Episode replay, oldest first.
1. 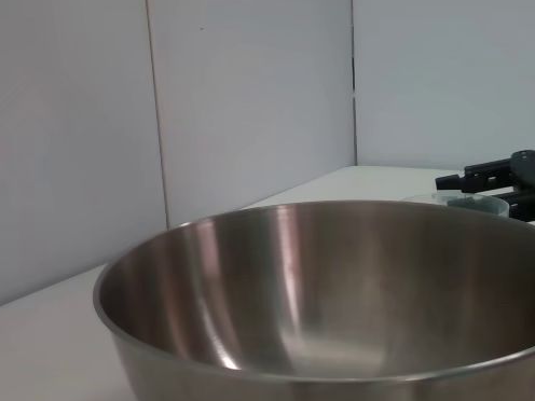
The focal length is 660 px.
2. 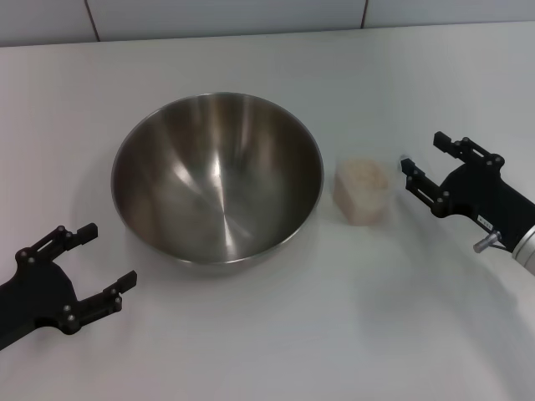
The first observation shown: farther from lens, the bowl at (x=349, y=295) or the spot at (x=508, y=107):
the spot at (x=508, y=107)
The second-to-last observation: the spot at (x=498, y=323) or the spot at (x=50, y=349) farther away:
the spot at (x=50, y=349)
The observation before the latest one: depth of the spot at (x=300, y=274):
0.401 m
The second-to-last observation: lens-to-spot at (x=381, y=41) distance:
0.913 m
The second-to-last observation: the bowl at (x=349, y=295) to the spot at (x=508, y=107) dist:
0.529 m
